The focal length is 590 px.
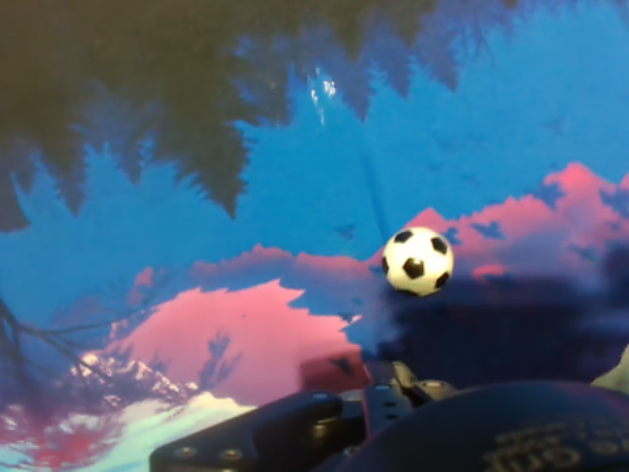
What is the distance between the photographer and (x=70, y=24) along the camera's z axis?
1.058ft

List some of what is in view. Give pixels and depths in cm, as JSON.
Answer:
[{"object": "ball", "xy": [418, 260], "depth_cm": 29.1}]

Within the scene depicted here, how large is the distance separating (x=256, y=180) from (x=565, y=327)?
183mm

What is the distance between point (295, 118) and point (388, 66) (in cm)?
5.6

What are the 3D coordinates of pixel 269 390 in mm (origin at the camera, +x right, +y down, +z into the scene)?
(-26, 88, 336)

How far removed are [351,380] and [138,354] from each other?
12.4 cm

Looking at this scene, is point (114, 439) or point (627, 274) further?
point (114, 439)

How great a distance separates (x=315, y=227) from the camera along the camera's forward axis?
1.065ft

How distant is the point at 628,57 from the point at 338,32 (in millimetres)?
147

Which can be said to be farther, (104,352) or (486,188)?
(104,352)

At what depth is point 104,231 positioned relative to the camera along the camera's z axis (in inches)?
13.11

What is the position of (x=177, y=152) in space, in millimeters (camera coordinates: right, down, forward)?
(-76, -46, 326)

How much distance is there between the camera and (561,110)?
312 mm

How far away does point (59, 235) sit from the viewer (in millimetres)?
335

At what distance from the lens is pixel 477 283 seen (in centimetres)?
32.2

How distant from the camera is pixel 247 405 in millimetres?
338

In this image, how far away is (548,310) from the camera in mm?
322
